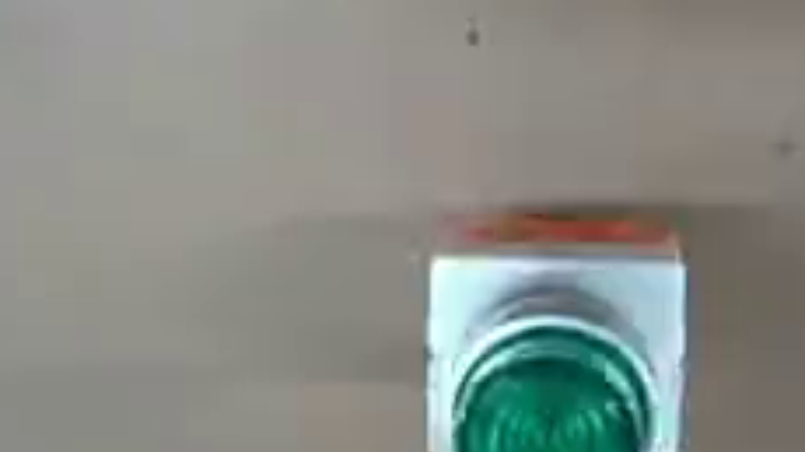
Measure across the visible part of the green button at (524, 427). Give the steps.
Actual span ≈ 2.6 cm
Edges: (457, 421), (645, 439)
Apparent span = √((645 - 457)² + (439 - 421)²) = 189 px
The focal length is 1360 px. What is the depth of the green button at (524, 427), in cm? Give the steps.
Distance from the camera = focal length · actual span / apparent span = 1360 · 2.6 / 189 = 18.7 cm
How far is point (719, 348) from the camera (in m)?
0.247
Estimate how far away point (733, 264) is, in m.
0.243
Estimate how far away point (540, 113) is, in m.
0.237
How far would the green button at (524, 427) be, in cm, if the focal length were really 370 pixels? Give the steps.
Distance from the camera = focal length · actual span / apparent span = 370 · 2.6 / 189 = 5.1 cm
